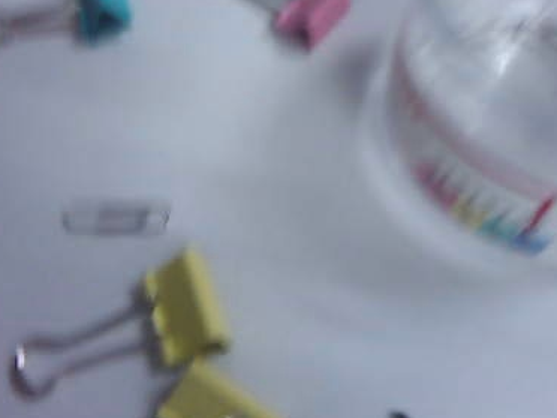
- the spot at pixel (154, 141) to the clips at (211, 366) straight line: 7.1 centimetres
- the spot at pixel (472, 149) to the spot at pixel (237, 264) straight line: 7.2 centimetres
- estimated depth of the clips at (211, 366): 17.4 centimetres
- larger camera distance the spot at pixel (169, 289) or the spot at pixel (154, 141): The spot at pixel (154, 141)
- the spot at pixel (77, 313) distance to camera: 18.1 centimetres
